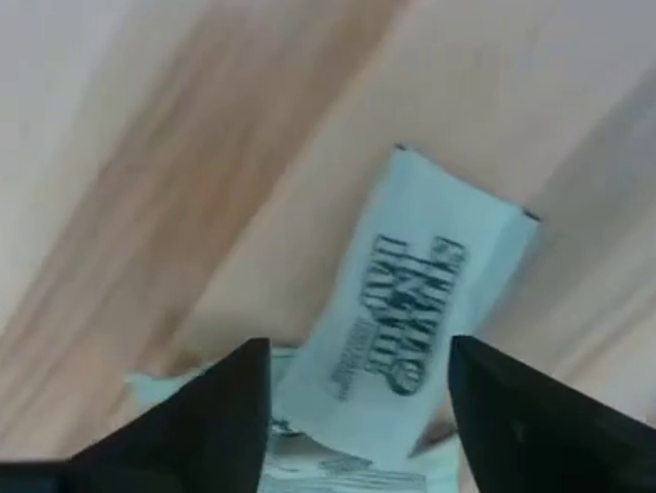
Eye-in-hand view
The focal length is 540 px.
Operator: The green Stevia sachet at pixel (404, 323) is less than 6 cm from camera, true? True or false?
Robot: False.
